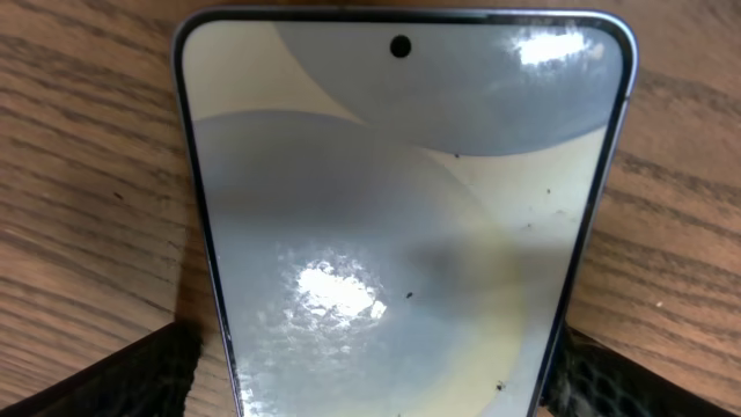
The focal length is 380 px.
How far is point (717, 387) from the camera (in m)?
0.105
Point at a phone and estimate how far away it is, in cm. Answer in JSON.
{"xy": [402, 131], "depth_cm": 6.9}
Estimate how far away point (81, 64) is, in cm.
7.3
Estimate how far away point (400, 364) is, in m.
0.090
